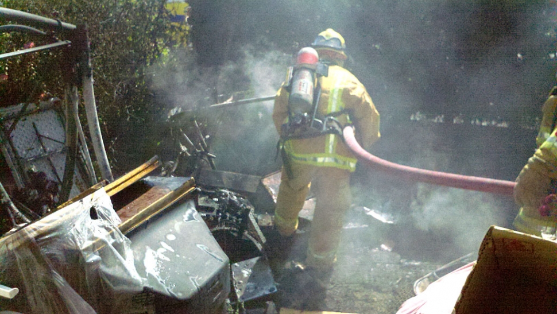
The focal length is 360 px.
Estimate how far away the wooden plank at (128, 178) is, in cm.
249.8
